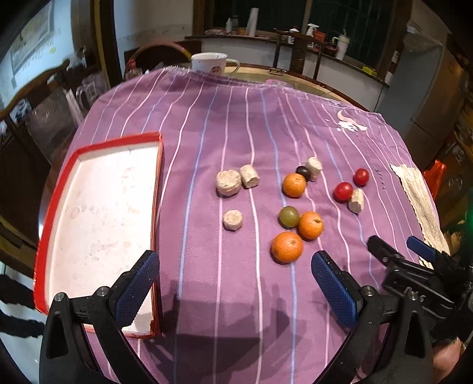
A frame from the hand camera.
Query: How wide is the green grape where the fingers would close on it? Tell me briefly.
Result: Somewhere near 2.9 centimetres.
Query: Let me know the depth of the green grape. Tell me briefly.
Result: 22.0 centimetres or so.
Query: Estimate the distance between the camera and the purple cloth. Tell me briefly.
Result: It's roughly 17.5 centimetres from the lens.
